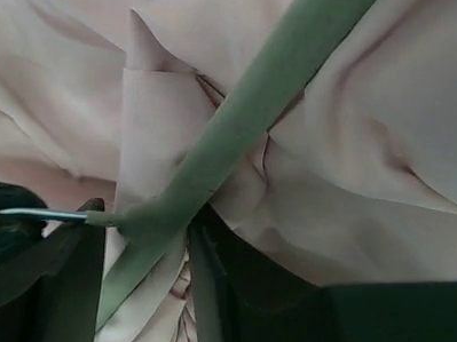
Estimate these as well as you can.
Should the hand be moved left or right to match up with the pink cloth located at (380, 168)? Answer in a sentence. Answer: To line up with the pink cloth located at (380, 168), the gripper must shift right.
